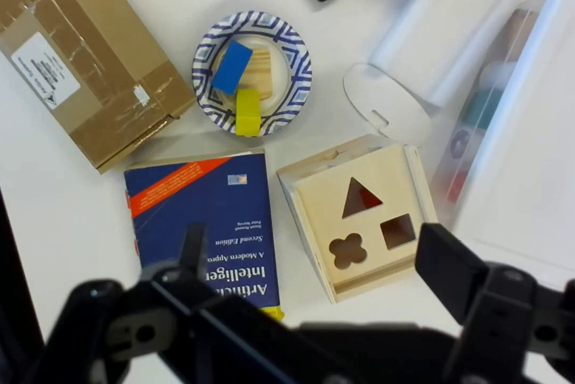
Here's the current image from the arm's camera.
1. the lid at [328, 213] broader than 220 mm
no
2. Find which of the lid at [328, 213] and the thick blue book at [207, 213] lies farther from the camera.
the thick blue book
